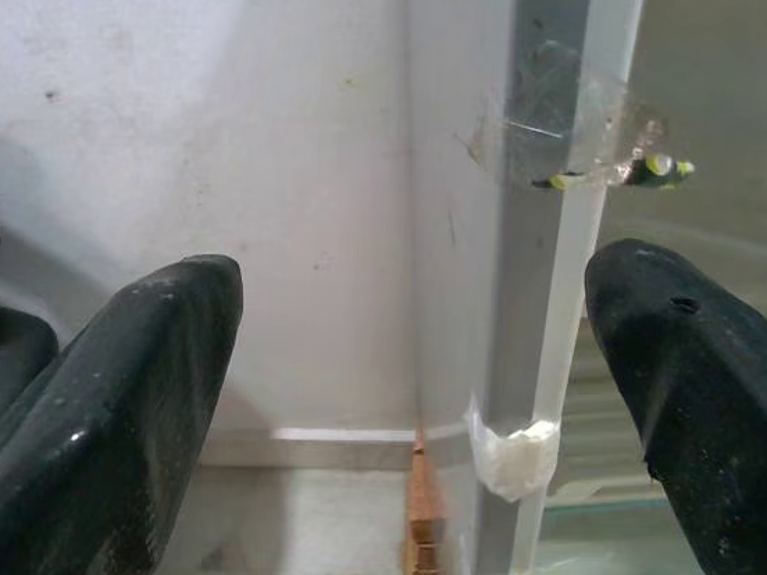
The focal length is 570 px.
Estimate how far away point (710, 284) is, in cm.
7.9
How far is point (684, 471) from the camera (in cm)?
7.4
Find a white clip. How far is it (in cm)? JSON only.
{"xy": [516, 450], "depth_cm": 22.4}
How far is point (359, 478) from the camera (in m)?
0.95
